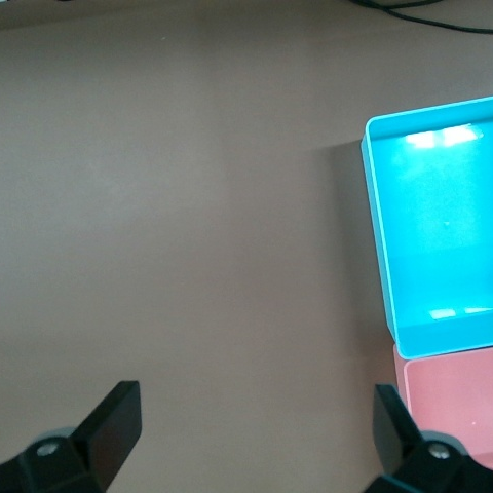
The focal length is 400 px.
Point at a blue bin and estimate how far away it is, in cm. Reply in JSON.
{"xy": [465, 180], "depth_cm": 61.4}
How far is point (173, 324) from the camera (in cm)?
64.5
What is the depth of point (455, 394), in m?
0.644
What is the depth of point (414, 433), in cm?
11.5
